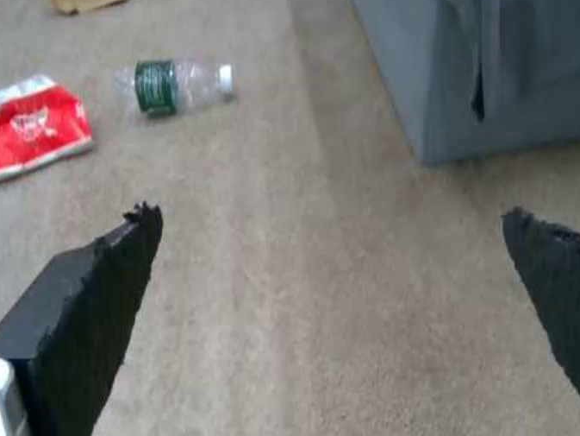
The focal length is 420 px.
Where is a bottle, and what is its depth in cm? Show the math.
Location: (165, 86)
Edge pixels: (122, 89), (233, 84)
Size in the image = sqrt((233 - 122)^2 + (89 - 84)^2) = 111 px
True size ≈ 17.1 cm
Distance = focal length * true size / size in the image = 420 * 17.1 / 111 = 64.7 cm
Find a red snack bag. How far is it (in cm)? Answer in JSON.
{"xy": [39, 125], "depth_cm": 63.2}
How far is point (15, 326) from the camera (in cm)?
6.9
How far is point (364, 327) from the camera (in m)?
0.431
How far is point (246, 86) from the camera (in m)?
0.707
